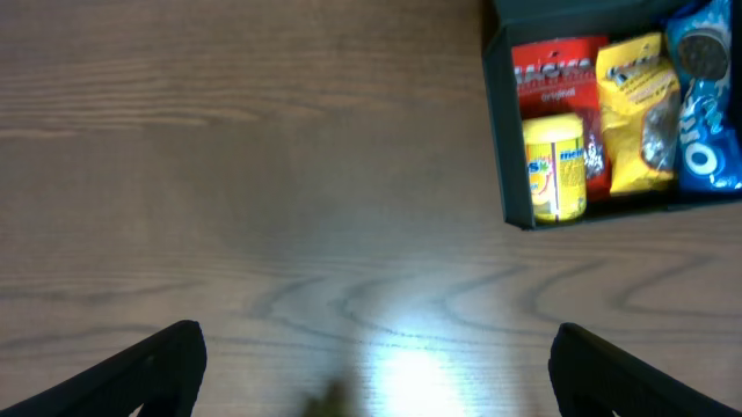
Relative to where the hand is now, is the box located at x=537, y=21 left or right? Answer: Right
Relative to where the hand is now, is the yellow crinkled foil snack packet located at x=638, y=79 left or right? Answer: Right
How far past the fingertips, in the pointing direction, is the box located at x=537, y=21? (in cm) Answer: ~29.1 centimetres
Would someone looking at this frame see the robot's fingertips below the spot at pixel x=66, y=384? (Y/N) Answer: N
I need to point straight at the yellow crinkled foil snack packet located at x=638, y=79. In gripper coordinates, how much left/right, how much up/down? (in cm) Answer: Right by 24.5 centimetres, up by 2.8 centimetres
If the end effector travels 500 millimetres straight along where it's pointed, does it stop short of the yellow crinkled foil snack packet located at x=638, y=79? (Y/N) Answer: N
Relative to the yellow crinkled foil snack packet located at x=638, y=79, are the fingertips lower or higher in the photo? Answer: Lower
